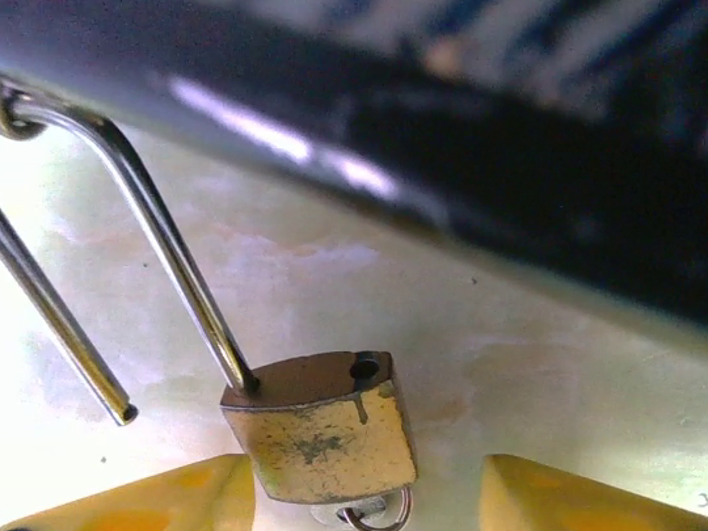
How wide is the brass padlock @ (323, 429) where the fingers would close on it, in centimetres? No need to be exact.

Around 3 centimetres

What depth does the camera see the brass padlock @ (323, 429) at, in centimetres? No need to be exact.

Around 8 centimetres

